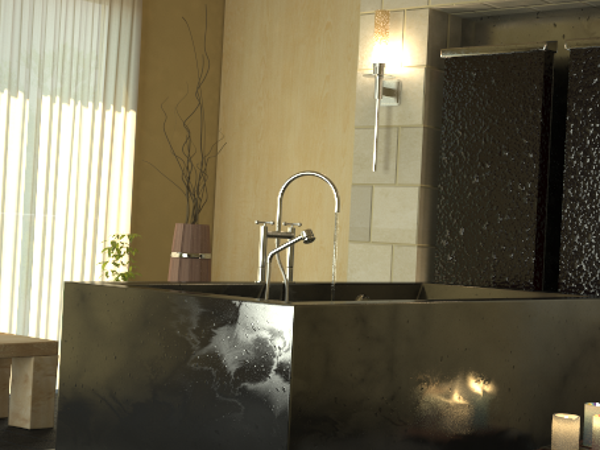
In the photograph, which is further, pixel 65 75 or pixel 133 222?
pixel 133 222

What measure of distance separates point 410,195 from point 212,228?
184 cm

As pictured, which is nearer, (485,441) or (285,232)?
(485,441)

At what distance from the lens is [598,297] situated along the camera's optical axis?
478 centimetres

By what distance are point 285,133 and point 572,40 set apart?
2174 mm

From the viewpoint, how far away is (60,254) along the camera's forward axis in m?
6.58

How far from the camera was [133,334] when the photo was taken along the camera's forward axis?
3804 mm

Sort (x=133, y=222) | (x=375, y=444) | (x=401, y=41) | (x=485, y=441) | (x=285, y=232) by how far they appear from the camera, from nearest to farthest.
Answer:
(x=375, y=444) < (x=485, y=441) < (x=285, y=232) < (x=401, y=41) < (x=133, y=222)

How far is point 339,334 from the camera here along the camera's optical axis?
11.5ft

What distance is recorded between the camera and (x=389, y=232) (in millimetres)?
6134

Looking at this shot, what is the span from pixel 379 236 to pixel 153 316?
8.53ft

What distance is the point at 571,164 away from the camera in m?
5.45

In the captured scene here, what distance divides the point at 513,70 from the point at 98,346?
272 centimetres

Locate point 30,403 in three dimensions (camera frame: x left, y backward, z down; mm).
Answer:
(1214, -5388, 807)

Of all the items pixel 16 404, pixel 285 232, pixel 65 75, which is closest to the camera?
pixel 285 232

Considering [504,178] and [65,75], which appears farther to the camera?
[65,75]

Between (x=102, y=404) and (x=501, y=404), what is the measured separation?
55.4 inches

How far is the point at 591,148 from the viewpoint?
17.7 feet

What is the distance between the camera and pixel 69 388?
4.02 meters

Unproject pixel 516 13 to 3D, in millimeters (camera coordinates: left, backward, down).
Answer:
(-1124, -6017, -1097)

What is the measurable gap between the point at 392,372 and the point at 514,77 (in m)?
2.43

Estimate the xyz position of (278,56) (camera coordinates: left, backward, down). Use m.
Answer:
(0.13, -7.17, -1.03)

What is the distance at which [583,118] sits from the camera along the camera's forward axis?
5414mm
